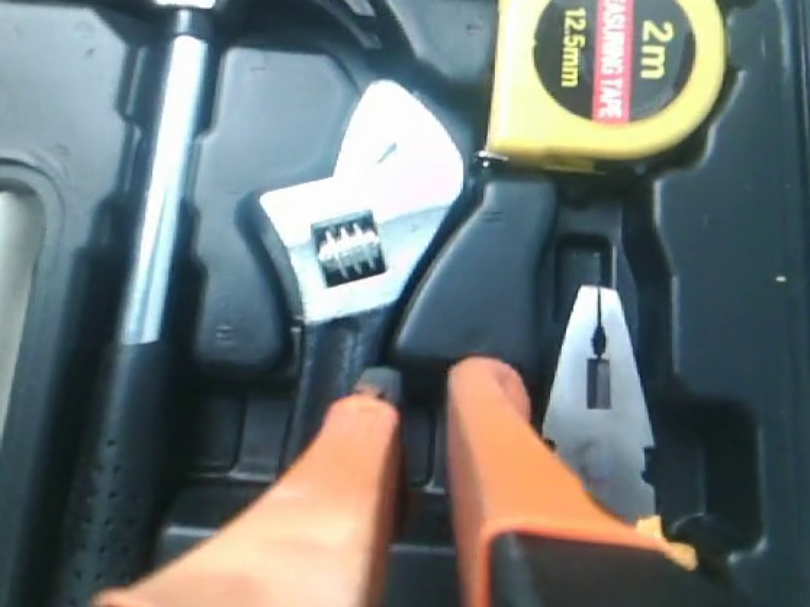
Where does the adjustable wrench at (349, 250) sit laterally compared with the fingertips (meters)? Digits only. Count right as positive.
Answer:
-0.018
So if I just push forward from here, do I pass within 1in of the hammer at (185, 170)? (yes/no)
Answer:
No.
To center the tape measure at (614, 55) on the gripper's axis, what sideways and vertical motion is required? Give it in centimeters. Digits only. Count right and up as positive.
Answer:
[4.5, 5.1]
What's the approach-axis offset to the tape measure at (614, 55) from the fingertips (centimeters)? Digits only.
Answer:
7.4
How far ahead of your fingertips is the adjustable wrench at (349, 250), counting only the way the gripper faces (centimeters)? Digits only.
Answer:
5.2
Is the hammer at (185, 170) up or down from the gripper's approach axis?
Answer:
up
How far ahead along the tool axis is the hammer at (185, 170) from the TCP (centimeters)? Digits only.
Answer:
6.3
